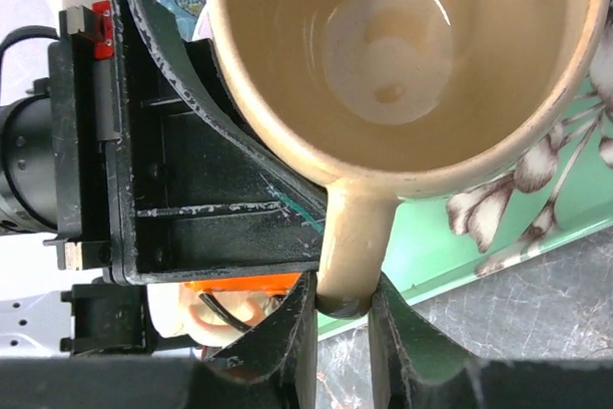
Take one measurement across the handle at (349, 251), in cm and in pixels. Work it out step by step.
Actual size ≈ 1.7 cm
Opposite edges: (322, 244), (382, 261)
Size in the image = sqrt((382 - 322)^2 + (261 - 244)^2) = 62 px
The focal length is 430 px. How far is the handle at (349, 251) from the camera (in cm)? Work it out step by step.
Depth = focal length * actual size / size in the image = 430 * 1.7 / 62 = 11.8 cm
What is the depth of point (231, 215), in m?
0.150
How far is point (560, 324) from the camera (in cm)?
17.6
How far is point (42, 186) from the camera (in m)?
0.162
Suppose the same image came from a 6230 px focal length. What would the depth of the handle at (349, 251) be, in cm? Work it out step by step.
Depth = focal length * actual size / size in the image = 6230 * 1.7 / 62 = 170.8 cm
